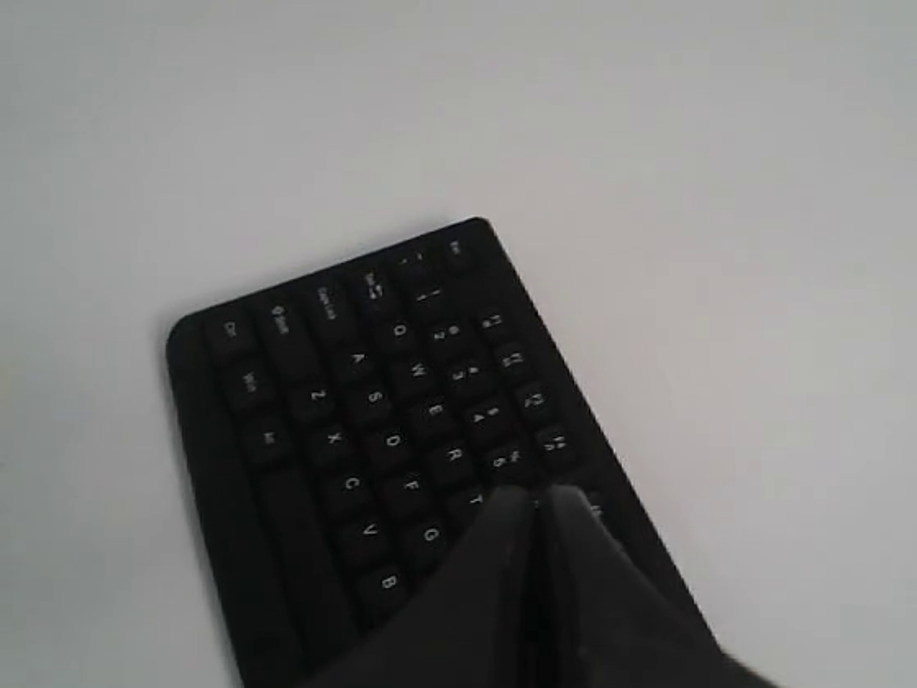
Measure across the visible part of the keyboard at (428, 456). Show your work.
Real span: about 14.8 cm
Edge pixels: (199, 518), (590, 414)
Span in pixels = sqrt((590 - 199)^2 + (518 - 414)^2) = 405 px
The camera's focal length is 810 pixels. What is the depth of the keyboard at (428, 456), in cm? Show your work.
Depth = focal length * real span / span in pixels = 810 * 14.8 / 405 = 29.6 cm
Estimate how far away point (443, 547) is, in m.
0.283
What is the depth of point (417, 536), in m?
0.284
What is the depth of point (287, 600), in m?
0.275
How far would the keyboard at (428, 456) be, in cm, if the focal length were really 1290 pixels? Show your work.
Depth = focal length * real span / span in pixels = 1290 * 14.8 / 405 = 47.1 cm
